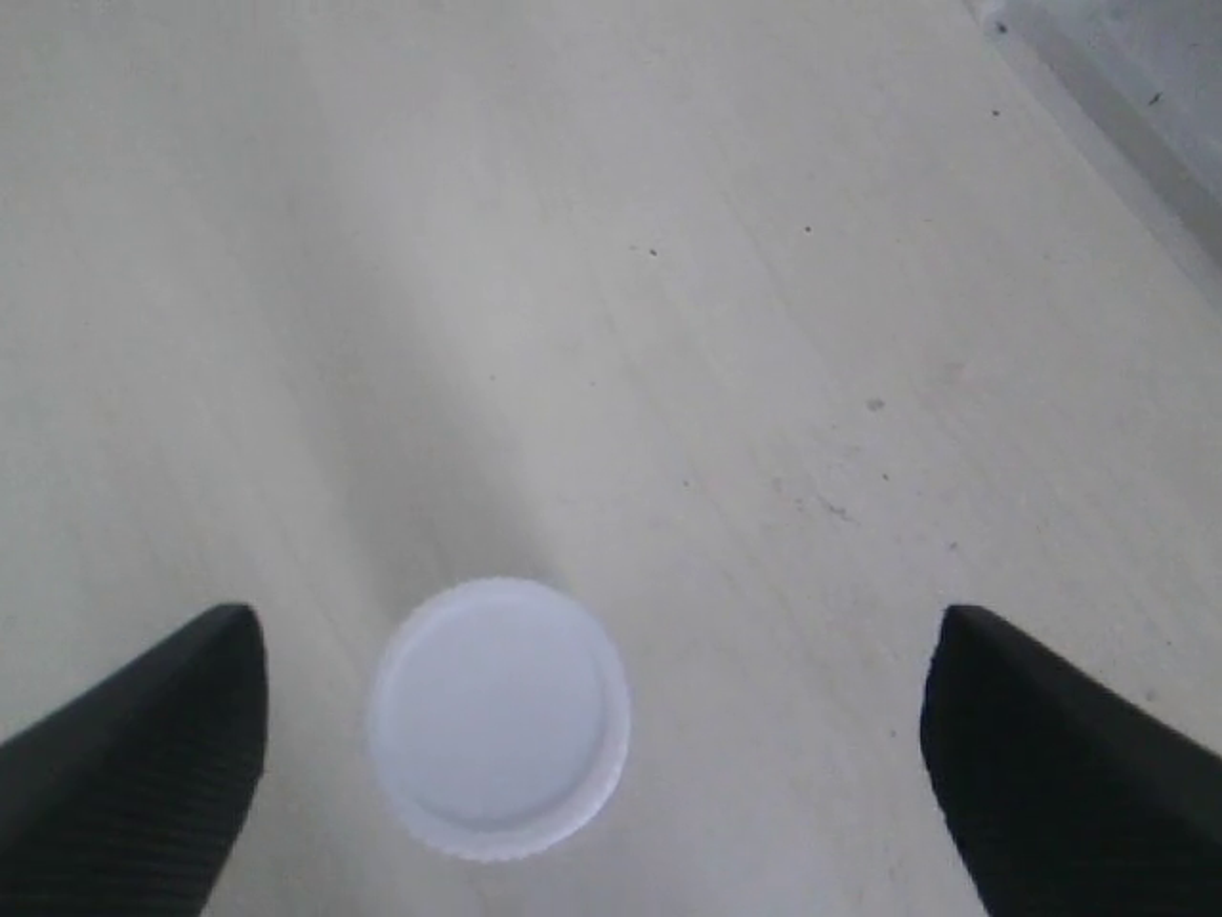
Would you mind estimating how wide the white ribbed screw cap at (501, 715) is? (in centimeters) 4 centimeters
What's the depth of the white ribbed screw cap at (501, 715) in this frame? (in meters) 0.12 meters
